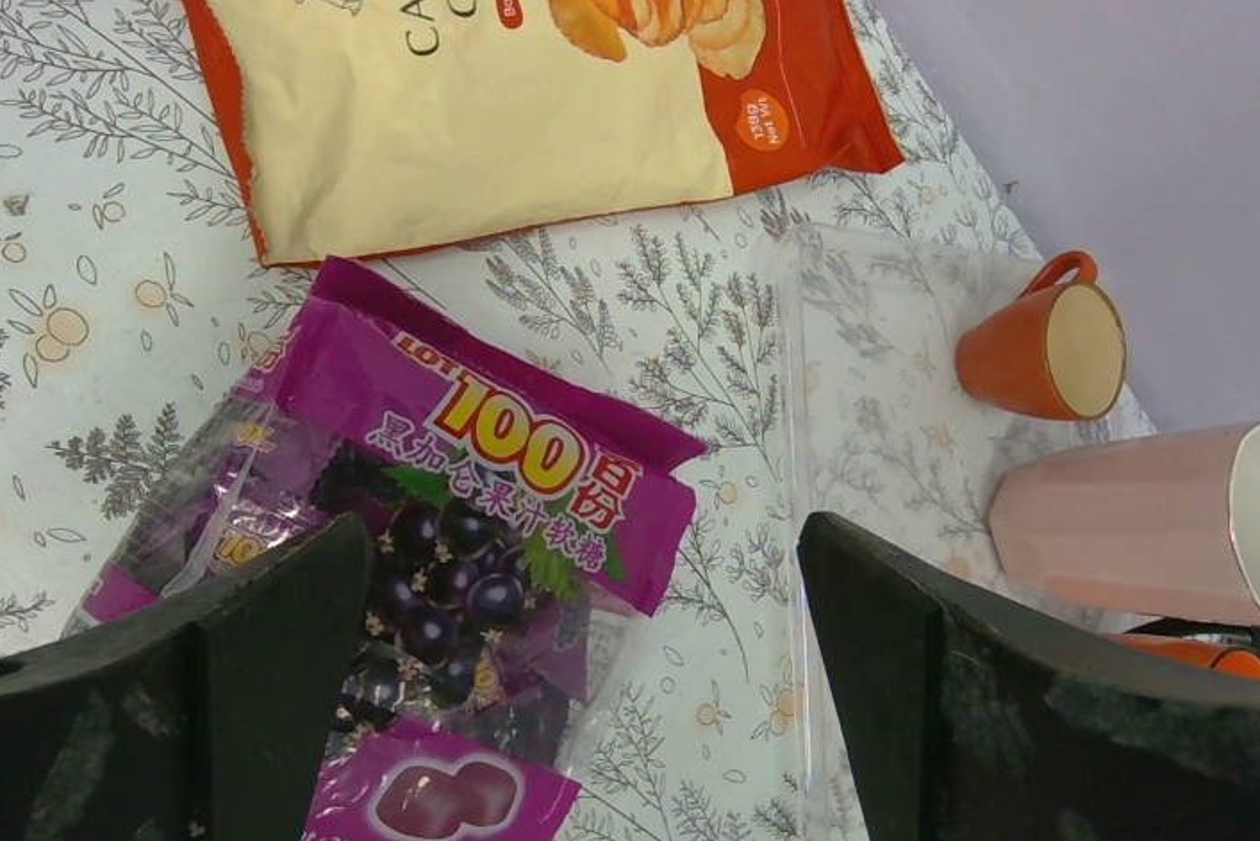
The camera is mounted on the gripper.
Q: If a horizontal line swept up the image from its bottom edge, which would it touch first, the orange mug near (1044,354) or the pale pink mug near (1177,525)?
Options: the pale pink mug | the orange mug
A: the pale pink mug
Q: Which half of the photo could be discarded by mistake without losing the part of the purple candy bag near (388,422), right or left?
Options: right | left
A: right
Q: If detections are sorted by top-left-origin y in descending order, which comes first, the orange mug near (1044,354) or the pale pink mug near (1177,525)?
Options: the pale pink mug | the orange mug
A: the pale pink mug
